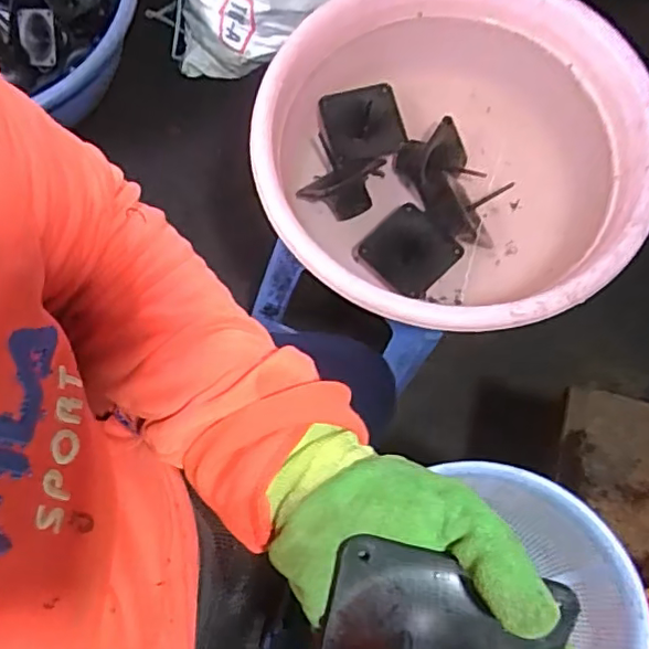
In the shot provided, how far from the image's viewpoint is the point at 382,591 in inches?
9.86

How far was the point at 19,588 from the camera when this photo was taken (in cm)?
18.1

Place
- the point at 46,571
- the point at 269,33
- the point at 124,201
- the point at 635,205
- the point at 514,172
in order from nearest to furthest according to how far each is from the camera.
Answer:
the point at 46,571, the point at 124,201, the point at 635,205, the point at 514,172, the point at 269,33

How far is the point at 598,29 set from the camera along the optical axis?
2.751 ft

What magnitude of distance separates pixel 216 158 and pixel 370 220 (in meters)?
0.669

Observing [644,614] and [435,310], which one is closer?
[644,614]

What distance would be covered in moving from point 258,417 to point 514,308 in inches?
17.96

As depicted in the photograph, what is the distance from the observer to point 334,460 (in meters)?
0.279

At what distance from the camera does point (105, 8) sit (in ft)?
4.207

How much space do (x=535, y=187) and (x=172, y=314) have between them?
647mm

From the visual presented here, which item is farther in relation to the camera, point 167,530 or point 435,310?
point 435,310

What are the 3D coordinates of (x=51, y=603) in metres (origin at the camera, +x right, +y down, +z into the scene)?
(-0.093, 0.095, 0.189)

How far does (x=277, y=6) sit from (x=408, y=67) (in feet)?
1.830

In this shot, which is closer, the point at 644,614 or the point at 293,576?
the point at 293,576

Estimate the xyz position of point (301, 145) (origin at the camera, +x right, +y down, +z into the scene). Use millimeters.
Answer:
(-36, -216, 825)

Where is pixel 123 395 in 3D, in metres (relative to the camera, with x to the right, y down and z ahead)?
(-0.110, 0.039, 0.323)

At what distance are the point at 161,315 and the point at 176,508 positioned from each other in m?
0.138

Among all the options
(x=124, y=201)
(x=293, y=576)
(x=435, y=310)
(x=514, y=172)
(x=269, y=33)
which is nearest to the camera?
(x=293, y=576)

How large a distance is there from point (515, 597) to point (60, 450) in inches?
6.77

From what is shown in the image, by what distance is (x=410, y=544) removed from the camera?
259mm

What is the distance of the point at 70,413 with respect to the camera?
0.213m

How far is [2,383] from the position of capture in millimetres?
182

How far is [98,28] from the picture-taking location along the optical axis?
125.7 centimetres
